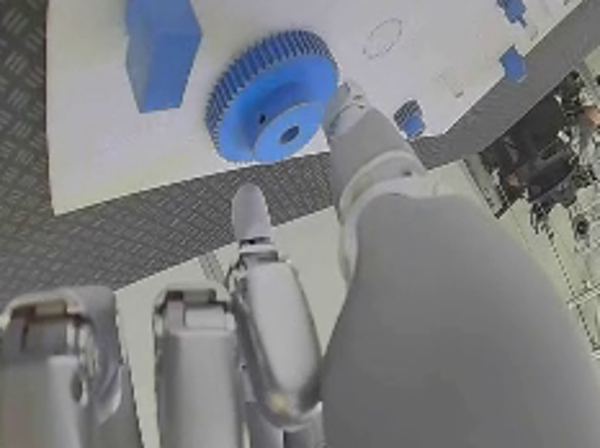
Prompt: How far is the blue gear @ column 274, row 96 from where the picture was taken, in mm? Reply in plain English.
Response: The camera is separated from the blue gear @ column 274, row 96 by 133 mm.

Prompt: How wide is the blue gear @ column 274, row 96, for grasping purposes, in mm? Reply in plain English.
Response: In reality, the blue gear @ column 274, row 96 is 57 mm wide.

